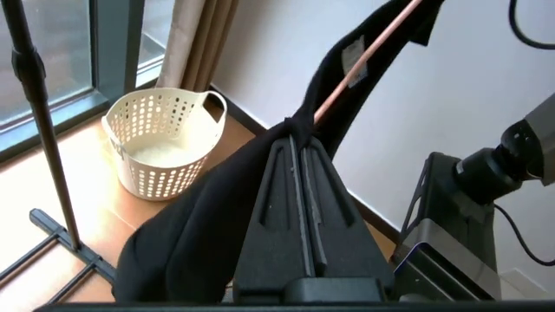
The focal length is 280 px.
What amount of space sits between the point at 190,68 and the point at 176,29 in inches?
7.67

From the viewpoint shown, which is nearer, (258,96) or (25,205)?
(25,205)

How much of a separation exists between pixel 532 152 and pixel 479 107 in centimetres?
75.3

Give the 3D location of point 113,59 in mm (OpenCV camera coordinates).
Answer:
(-664, -396, 1142)

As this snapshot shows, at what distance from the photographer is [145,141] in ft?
4.146

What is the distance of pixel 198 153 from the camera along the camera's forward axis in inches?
50.53

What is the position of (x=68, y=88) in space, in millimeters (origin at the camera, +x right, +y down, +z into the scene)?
(-906, -293, 1216)

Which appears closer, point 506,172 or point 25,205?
point 506,172

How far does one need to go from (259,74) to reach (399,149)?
77.4 centimetres

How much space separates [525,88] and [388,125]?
1.555 ft

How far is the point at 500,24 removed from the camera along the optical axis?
90.5cm

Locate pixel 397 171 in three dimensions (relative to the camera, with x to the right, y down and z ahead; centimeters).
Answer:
(59.7, 7.6, 135.4)

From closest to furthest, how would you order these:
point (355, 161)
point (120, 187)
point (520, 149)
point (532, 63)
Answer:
1. point (520, 149)
2. point (532, 63)
3. point (120, 187)
4. point (355, 161)

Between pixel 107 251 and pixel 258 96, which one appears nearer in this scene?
pixel 107 251

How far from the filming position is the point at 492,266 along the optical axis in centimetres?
43.5

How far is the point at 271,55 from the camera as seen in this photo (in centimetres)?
135.0

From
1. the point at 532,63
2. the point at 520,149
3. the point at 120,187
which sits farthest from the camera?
the point at 120,187

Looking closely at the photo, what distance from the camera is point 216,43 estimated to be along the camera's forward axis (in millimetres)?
1245

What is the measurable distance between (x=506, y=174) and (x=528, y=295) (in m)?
1.373

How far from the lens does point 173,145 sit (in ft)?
4.336

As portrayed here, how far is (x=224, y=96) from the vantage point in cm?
159.1

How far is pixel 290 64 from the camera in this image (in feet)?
4.348

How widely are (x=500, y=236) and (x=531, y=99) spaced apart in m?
0.673
